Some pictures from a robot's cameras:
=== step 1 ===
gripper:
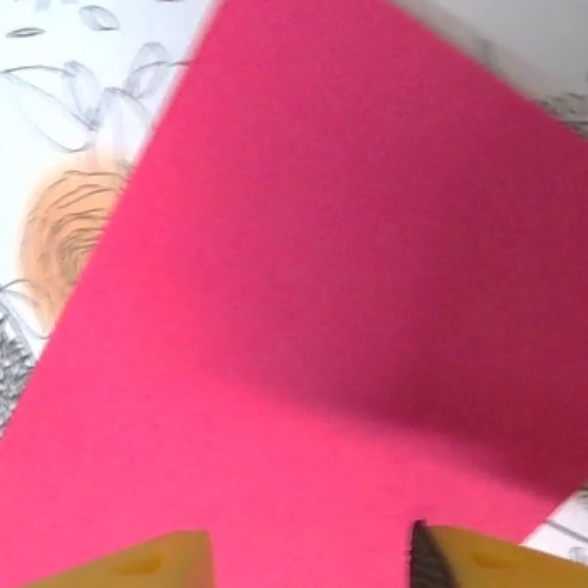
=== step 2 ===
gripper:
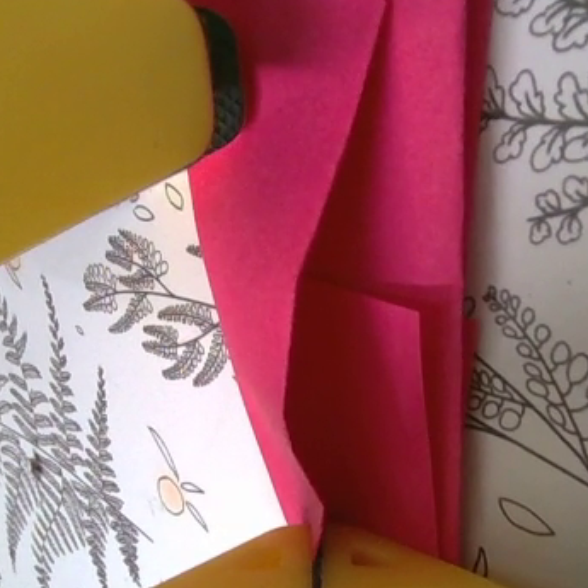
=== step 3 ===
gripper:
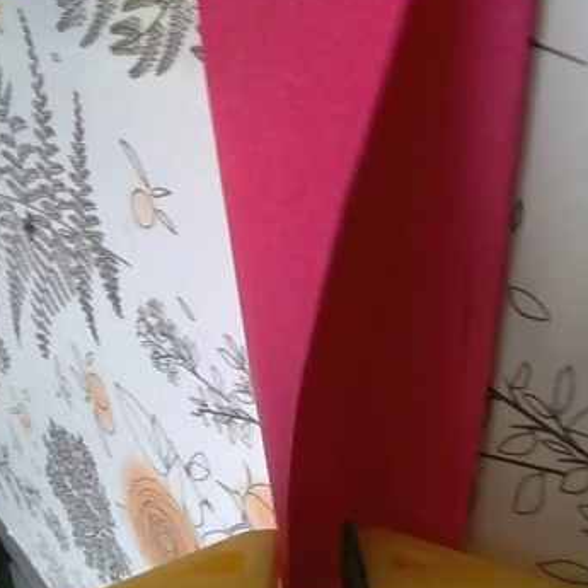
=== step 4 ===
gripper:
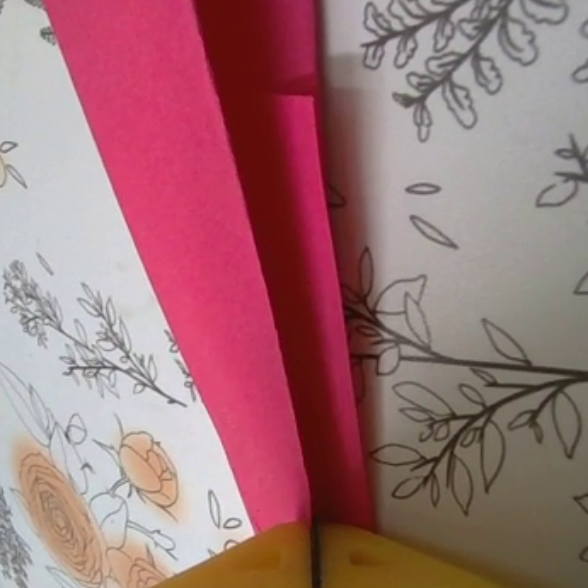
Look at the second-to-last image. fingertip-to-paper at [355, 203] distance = 5.0 centimeters
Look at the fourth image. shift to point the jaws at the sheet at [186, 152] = 1.6 centimeters left; 5.4 centimeters up
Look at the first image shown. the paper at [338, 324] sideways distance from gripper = 0.4 centimeters right
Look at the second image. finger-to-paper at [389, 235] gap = 4.8 centimeters
